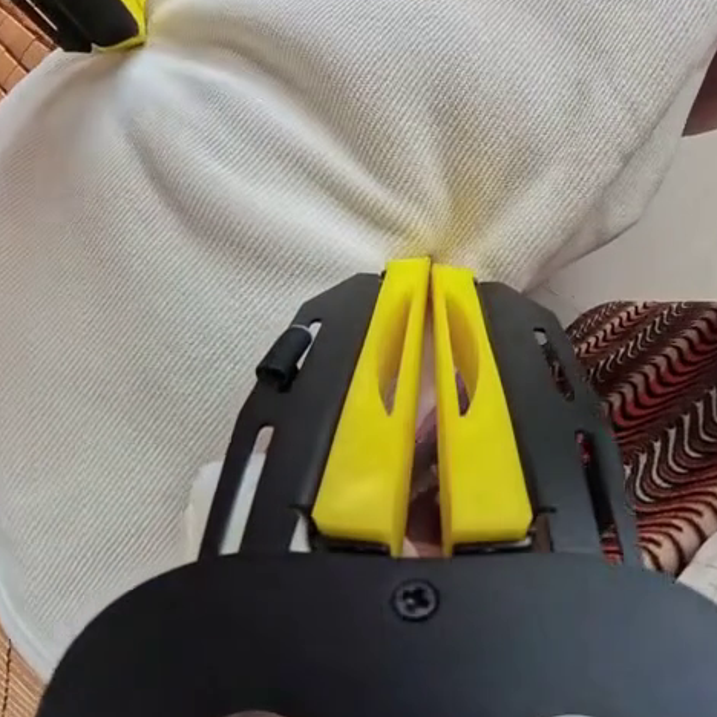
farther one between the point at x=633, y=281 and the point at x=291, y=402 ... point at x=633, y=281
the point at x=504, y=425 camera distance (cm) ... 8
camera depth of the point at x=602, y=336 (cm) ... 53
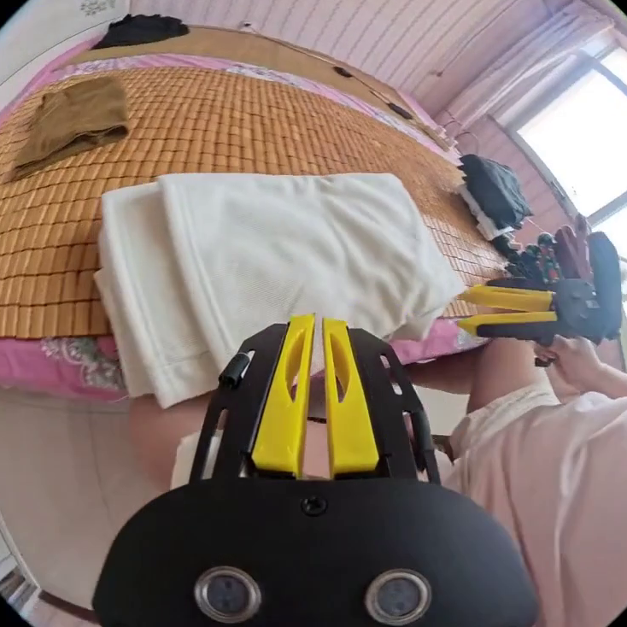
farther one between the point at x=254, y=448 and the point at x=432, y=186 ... point at x=432, y=186
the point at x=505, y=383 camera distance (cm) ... 44
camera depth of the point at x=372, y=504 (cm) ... 4
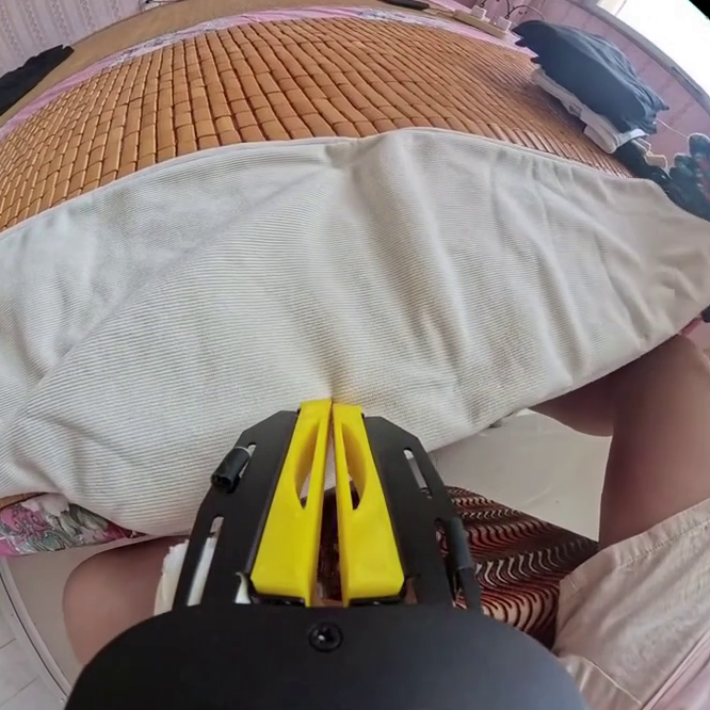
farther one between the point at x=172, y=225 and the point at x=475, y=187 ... point at x=475, y=187
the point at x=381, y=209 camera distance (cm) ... 24
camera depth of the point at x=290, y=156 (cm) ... 23
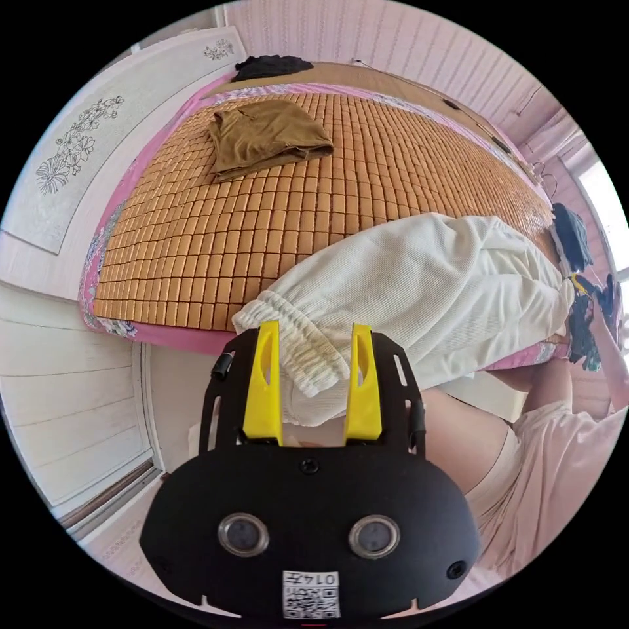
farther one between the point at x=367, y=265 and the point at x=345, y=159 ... point at x=345, y=159
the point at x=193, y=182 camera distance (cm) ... 28
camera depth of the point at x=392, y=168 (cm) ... 31
